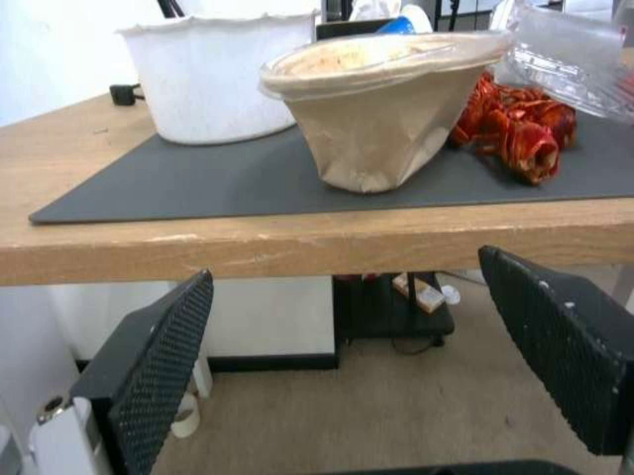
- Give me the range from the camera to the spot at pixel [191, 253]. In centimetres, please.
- approx. 19.6 cm
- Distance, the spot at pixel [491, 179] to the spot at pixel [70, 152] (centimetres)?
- approx. 42.9 cm
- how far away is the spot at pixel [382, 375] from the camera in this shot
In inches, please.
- approx. 42.9 in
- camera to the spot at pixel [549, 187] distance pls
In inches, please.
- approx. 8.2 in
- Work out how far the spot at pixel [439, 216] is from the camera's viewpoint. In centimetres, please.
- approx. 19.4 cm
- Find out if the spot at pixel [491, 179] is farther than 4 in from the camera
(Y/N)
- Y
